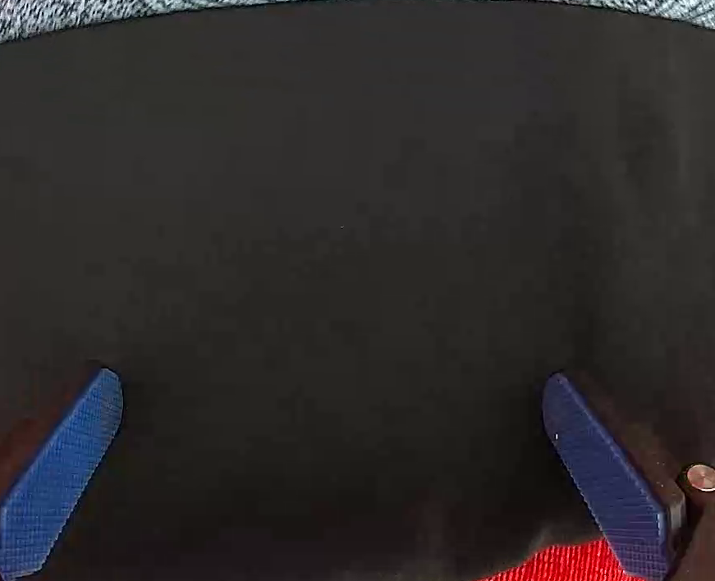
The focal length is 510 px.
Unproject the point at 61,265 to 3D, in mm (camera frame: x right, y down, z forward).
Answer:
(-77, -4, 115)

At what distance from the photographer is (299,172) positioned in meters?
0.118

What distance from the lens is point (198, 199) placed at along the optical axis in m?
0.117

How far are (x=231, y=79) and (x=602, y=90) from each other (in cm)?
10.4

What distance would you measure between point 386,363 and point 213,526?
0.073m

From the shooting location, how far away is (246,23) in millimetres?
123

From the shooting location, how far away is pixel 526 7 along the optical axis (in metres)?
0.124

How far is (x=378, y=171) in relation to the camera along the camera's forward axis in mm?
118

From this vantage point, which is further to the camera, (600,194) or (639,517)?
(600,194)

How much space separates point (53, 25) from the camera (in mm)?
123

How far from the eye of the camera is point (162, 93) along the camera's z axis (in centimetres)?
12.0

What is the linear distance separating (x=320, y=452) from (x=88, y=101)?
12.4 cm

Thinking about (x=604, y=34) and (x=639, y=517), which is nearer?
(x=639, y=517)

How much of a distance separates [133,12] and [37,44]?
0.036 metres

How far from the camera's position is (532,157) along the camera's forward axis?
0.390 ft

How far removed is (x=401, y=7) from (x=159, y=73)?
71mm

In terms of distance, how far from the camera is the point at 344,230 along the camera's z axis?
0.383 ft

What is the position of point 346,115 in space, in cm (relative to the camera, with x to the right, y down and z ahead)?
(-0.2, -4.4, 12.0)

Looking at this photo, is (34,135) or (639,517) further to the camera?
(34,135)

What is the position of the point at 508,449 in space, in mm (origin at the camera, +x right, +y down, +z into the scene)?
(48, 52, 150)

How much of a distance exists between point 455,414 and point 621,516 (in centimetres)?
7.2
